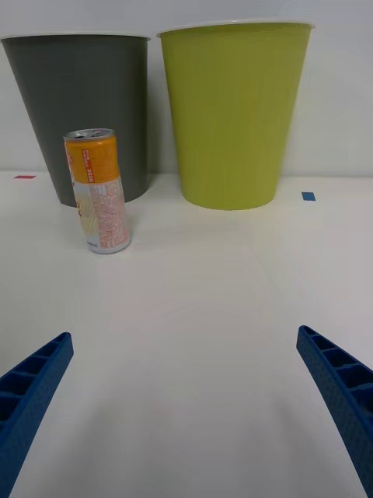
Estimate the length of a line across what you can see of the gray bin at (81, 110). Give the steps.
Physical span ≈ 17.0 cm
Edges: (30, 120), (147, 120)
Apparent span = 147 - 30 = 117 px
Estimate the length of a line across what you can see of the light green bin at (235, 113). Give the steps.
Physical span ≈ 22.9 cm
Edges: (234, 24), (246, 208)
Apparent span = √((246 - 234)² + (208 - 24)²) = 184 px
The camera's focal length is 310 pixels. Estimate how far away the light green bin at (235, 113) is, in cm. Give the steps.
Depth = focal length · physical span / apparent span = 310 · 22.9 / 184 = 38.6 cm
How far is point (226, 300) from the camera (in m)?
0.287
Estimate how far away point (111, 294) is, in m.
0.301
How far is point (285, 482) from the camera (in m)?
0.161
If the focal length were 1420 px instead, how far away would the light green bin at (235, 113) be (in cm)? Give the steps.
Depth = focal length · physical span / apparent span = 1420 · 22.9 / 184 = 176.7 cm
